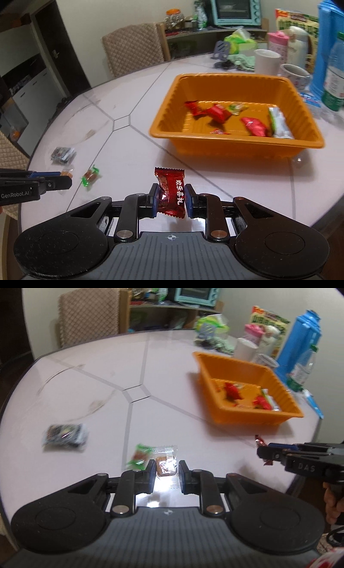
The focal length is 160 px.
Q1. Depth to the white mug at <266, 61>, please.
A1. Its depth is about 0.352 m.

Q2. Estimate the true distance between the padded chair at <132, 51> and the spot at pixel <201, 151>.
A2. ~1.124 m

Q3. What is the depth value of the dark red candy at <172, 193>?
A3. Roughly 0.137 m.

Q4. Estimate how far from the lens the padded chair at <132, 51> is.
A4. The padded chair at <132, 51> sits about 1.040 m away.

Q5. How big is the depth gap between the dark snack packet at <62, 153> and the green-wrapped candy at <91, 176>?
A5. Just about 0.054 m.

